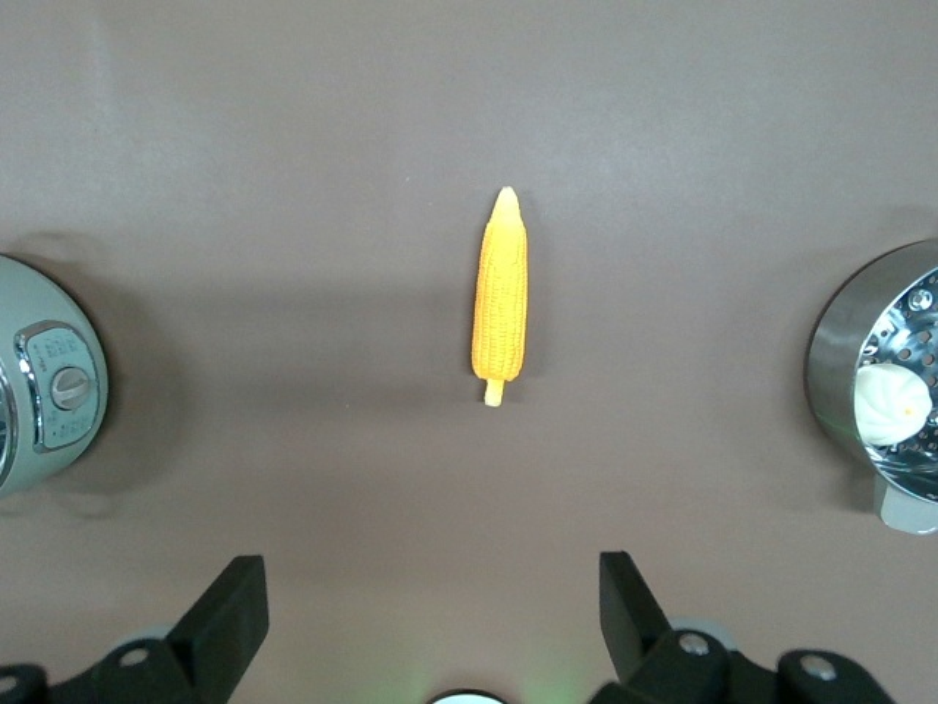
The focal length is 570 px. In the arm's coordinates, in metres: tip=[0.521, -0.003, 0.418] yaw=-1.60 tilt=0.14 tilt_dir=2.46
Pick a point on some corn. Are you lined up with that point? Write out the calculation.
Corn: at (500, 323)
Going straight down, the gripper lands at: (491, 327)
Error right in the image ≈ 0.008 m
Error up in the image ≈ 0.004 m
Image right, in the arm's axes = (cos(yaw), sin(yaw)) = (cos(-1.60), sin(-1.60)) = (-0.029, -1.000)
Image up, in the arm's axes = (-sin(yaw), cos(yaw)) = (1.000, -0.029)
Move = error right × image right + error up × image up = 0.008 × (-0.029, -1.000) + 0.004 × (1.000, -0.029) = (0.004, -0.008) m
Target = tip + move = (0.521, -0.003) + (0.004, -0.008) = (0.525, -0.011) m
Length of the move = √(0.004² + (-0.008)²) = 0.009 m
Lined up (within 0.02 m)? 0.009 < 0.02, so yes
